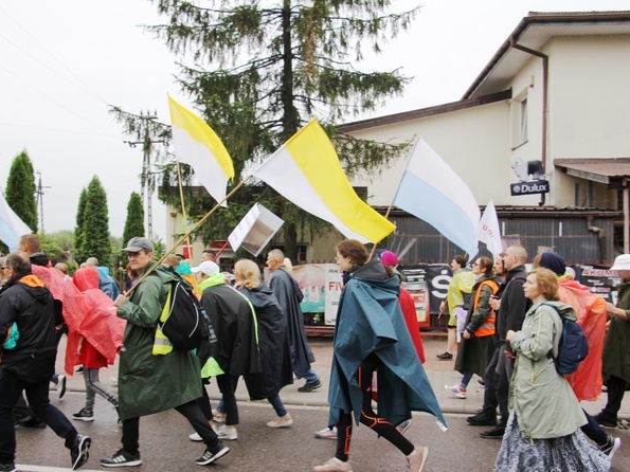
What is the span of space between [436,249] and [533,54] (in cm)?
628

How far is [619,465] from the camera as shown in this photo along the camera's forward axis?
5531mm

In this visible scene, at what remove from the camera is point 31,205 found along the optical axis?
1928 centimetres

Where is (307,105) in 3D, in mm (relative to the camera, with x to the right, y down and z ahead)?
(-169, -2950, 14258)

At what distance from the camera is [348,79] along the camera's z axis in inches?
541

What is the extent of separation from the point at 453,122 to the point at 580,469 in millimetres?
15188

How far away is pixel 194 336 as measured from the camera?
5.09m

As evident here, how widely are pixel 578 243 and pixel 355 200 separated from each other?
920 cm

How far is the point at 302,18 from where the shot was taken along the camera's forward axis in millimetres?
12974

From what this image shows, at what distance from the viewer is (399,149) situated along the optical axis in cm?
1420

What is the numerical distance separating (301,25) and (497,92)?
354 inches

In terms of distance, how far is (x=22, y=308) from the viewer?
508cm

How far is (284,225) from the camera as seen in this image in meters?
14.7

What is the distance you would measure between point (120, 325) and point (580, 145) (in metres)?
12.8

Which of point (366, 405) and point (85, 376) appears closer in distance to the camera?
point (366, 405)

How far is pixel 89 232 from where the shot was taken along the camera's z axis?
24480mm

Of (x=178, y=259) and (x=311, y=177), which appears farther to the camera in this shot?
(x=178, y=259)

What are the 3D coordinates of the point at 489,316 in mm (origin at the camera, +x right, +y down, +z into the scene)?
(1927, 894, 7026)

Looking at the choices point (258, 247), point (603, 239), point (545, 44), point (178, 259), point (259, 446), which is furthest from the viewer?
point (545, 44)

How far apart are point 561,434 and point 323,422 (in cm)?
287

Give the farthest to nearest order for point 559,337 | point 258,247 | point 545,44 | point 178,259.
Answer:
point 545,44 → point 258,247 → point 178,259 → point 559,337

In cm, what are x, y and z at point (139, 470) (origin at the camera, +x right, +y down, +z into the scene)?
(-144, 193, 516)
